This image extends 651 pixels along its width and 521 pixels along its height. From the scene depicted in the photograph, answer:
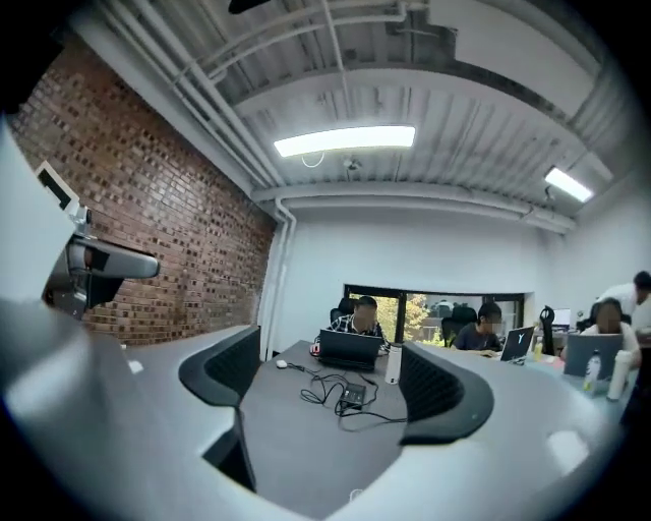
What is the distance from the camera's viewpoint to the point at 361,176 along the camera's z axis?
2.143m

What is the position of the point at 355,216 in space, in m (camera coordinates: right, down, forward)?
(0.428, -0.677, 2.447)

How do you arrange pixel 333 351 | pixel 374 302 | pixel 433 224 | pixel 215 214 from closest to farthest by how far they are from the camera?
pixel 333 351
pixel 374 302
pixel 215 214
pixel 433 224

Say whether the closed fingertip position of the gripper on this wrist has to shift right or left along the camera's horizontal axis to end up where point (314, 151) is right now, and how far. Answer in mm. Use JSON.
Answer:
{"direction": "left", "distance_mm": 120}

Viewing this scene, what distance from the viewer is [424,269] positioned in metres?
2.039

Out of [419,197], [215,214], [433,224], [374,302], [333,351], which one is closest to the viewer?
[333,351]

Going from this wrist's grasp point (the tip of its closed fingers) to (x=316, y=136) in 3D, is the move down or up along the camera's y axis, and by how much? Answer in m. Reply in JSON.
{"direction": "up", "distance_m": 1.006}

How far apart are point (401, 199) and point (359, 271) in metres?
1.139

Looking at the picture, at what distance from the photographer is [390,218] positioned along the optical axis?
2315mm

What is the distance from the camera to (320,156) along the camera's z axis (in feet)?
6.051

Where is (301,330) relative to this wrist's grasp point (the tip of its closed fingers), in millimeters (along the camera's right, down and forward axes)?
(-410, 1038, 2040)

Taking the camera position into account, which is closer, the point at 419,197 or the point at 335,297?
the point at 419,197

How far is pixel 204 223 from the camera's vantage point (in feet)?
4.432

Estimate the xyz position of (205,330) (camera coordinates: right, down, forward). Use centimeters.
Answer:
(-140.8, 83.1, 137.1)

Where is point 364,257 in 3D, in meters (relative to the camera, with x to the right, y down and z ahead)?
(0.528, 0.008, 2.258)

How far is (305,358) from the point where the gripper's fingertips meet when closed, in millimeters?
963

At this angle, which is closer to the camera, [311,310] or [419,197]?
[419,197]

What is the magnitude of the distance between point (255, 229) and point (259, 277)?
0.773 meters

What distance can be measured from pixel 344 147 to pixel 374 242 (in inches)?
58.16

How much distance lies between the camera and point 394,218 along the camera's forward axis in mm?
2300

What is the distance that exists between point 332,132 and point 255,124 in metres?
1.137

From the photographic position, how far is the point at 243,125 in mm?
1073

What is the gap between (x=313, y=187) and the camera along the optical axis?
6.095 feet

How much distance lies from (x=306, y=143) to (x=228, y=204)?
121.1 centimetres

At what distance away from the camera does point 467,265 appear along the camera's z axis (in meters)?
1.887

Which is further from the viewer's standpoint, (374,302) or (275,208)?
(275,208)

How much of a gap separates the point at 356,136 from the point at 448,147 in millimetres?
1305
